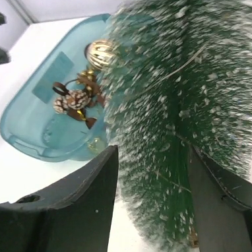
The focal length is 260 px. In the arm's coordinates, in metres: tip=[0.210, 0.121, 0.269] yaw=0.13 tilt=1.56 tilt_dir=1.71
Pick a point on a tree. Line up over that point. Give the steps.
Tree: pixel (187, 93)
Spot straight below the gripper: (217, 247)
Gap right in the image ≈ 0.026 m (measured parallel to the ground, though from here the point appears left of the landing spot)
Gap up in the image ≈ 0.027 m
Image right, in the arm's axes = (cos(yaw), sin(yaw)) = (cos(0.13), sin(0.13)) = (0.992, 0.130)
Image up, in the arm's axes = (-sin(yaw), cos(yaw)) = (-0.130, 0.992)
Move = gap right · image right + gap up · image up = 0.026 · (0.992, 0.130) + 0.027 · (-0.130, 0.992) = (0.022, 0.030) m
New position = tip + move = (0.210, 0.121) + (0.022, 0.030) = (0.232, 0.151) m
Length of the move = √(0.022² + 0.030²) = 0.037 m
Lined up before the move (within 0.02 m)? 0.037 ≥ 0.02, so no
